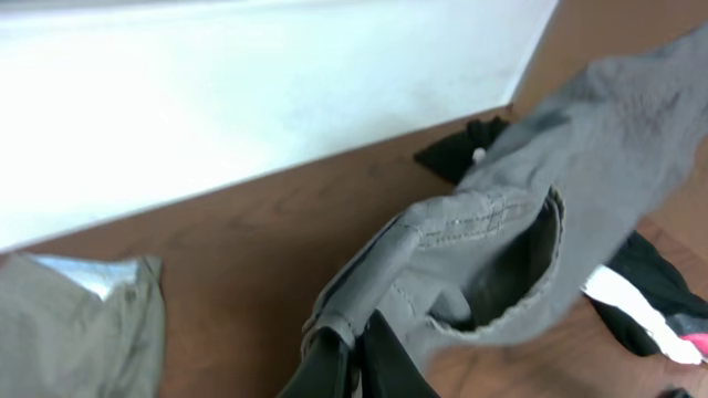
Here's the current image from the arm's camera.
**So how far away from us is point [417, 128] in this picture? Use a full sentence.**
In this image, the depth of point [417, 128] is roughly 98.7 cm.

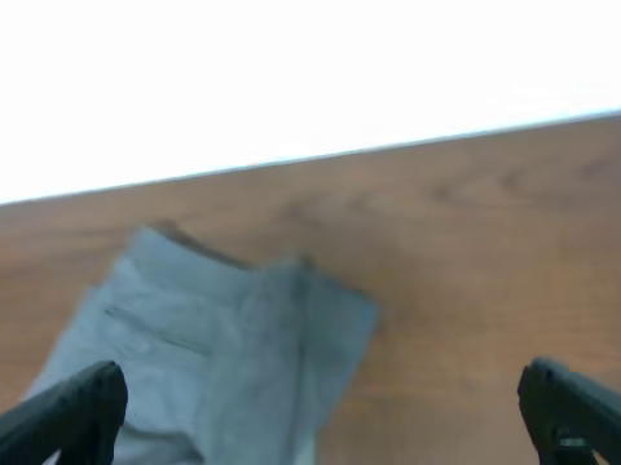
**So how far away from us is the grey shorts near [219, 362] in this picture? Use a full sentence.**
In this image, the depth of the grey shorts near [219, 362] is roughly 37.0 cm.

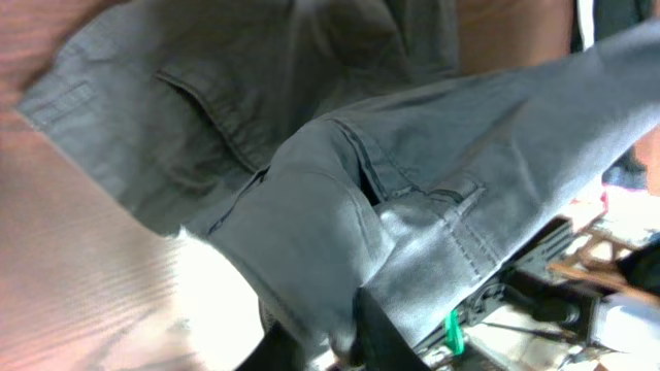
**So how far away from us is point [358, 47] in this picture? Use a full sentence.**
In this image, the depth of point [358, 47] is roughly 38.1 cm.

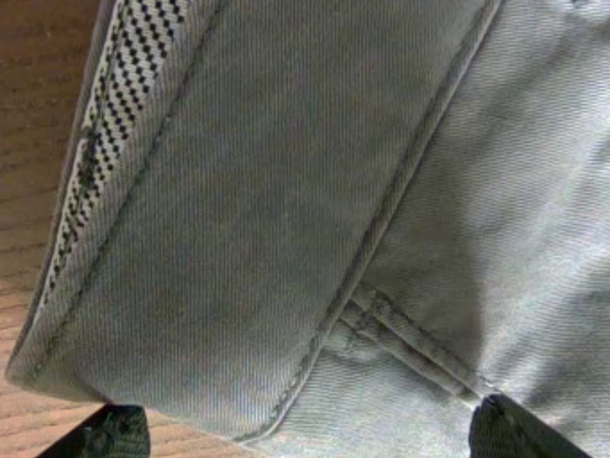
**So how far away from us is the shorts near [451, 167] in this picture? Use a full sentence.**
In this image, the depth of the shorts near [451, 167] is roughly 10.5 cm.

